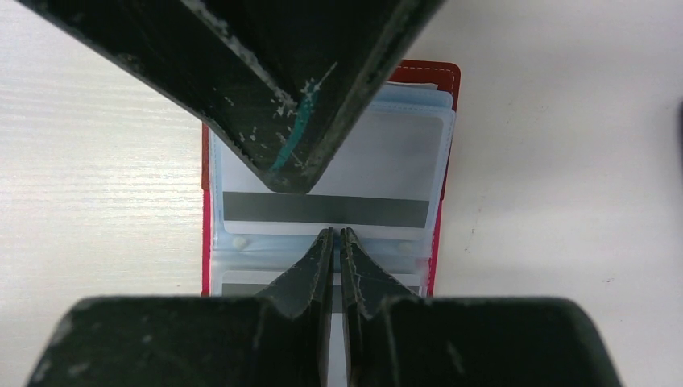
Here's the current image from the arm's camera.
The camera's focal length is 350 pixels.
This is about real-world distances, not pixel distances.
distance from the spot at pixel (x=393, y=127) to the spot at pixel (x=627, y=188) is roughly 4.8 in
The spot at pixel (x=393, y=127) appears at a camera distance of 5.5 in.
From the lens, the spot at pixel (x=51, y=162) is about 5.5 in away.
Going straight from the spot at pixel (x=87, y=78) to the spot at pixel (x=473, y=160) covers 6.5 in.
